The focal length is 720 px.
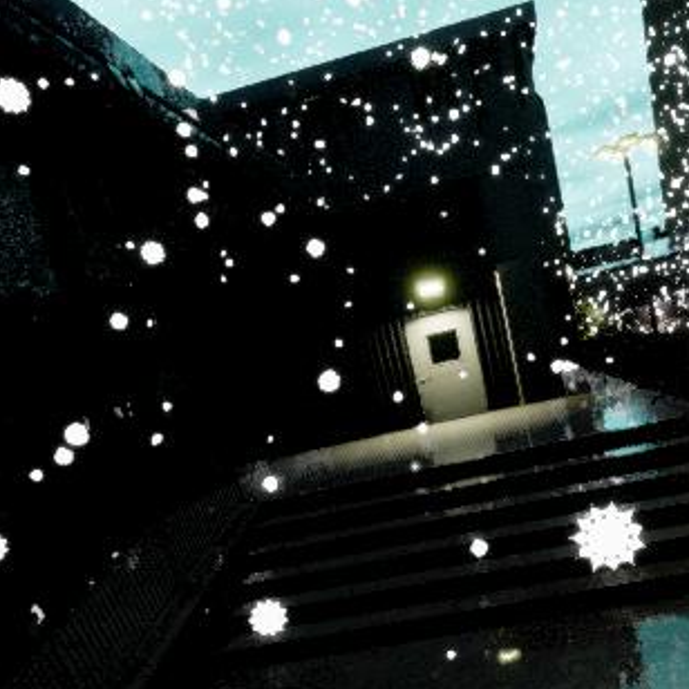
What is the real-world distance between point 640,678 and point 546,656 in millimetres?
1049

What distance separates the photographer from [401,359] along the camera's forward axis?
54.7 feet

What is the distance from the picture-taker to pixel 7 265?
1259 centimetres

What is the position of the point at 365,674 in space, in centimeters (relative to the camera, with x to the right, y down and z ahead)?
(21, 342, 691)

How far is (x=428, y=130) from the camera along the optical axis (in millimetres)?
32845

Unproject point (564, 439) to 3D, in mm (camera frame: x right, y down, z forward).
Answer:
(3090, 1356, 9633)

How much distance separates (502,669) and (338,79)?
29812mm

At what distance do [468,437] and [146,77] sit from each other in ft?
35.7

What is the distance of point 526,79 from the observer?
31413 mm

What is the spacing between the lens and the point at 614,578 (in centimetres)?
722

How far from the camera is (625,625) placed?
21.3 feet

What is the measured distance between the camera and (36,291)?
1309cm

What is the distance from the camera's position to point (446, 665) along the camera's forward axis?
21.7 feet

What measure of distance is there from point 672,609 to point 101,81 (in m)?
12.5

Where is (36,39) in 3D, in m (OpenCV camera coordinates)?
(-4.41, -4.27, 12.23)

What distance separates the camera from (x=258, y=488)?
12218 millimetres
